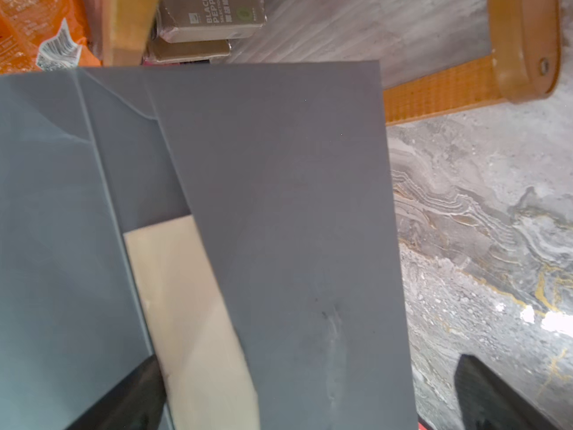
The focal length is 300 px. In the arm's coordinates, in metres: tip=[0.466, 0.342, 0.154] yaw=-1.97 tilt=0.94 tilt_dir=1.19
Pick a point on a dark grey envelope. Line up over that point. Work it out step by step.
Dark grey envelope: at (111, 150)
Where the gripper would land: (509, 229)
Gap right in the image ~ -0.051 m
Gap up in the image ~ 0.061 m
Image right, in the arm's axes = (cos(yaw), sin(yaw)) = (cos(-1.97), sin(-1.97)) = (-0.389, -0.921)
Image up, in the arm's axes = (-sin(yaw), cos(yaw)) = (0.921, -0.389)
Move = gap right * image right + gap up * image up = -0.051 * (-0.389, -0.921) + 0.061 * (0.921, -0.389) = (0.076, 0.023) m
Goal = tip + move = (0.466, 0.342) + (0.076, 0.023) = (0.542, 0.365) m
Distance to move = sqrt(0.076**2 + 0.023**2) = 0.079 m
Lined up to begin with (within 0.02 m)? 0.079 >= 0.02, so no
